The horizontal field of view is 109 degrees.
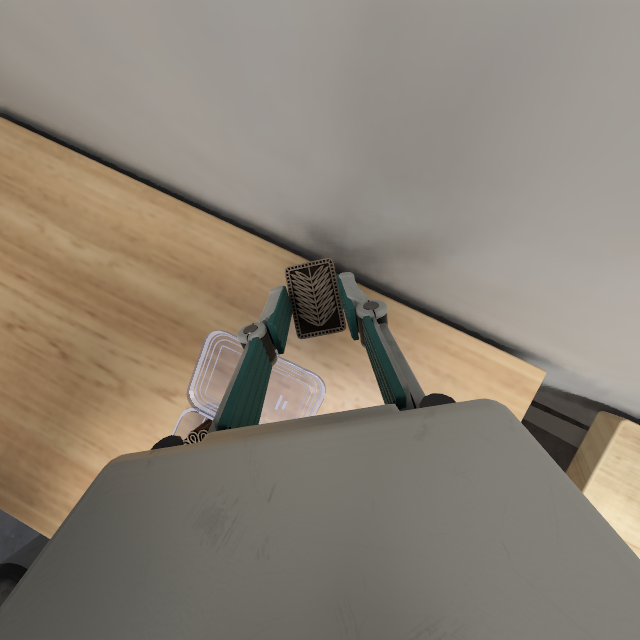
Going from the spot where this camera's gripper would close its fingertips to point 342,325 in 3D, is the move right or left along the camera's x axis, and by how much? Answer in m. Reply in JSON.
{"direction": "right", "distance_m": 0.023}

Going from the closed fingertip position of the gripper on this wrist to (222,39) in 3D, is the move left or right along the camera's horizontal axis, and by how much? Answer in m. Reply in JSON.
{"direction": "left", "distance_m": 0.022}

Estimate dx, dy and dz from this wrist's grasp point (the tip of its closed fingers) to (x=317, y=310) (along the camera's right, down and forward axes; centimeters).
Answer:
(0.2, 0.5, 1.5)

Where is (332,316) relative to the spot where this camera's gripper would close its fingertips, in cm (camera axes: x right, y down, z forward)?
(1.5, 1.0, 1.6)

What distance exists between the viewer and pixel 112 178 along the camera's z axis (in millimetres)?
273

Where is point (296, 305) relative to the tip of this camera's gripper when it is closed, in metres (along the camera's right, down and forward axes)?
(-0.015, 0.000, 0.018)

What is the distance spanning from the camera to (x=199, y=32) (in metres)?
0.064

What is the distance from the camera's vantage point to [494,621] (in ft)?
0.086

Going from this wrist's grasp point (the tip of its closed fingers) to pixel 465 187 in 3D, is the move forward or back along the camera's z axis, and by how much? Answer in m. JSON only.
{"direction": "back", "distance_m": 0.099}

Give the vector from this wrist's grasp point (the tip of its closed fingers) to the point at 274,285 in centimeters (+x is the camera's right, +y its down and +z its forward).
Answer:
(-4.7, -2.7, 8.7)

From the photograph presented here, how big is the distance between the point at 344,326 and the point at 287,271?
66 mm

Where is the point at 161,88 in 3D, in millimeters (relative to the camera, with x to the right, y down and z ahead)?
(-67, -98, 96)

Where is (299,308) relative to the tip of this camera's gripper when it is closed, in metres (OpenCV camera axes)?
(-0.013, 0.003, 0.017)

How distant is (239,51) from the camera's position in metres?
0.064

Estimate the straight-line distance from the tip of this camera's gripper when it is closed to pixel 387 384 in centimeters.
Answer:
10.1

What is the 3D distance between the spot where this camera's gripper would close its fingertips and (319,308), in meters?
0.018

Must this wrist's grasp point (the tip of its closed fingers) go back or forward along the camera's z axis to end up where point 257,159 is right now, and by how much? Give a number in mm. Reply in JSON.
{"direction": "back", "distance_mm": 56}

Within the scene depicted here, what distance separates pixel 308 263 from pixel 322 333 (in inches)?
2.32

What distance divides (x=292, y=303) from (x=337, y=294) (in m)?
0.038

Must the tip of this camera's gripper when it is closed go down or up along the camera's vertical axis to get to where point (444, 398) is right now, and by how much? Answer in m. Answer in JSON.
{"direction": "down", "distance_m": 0.032}
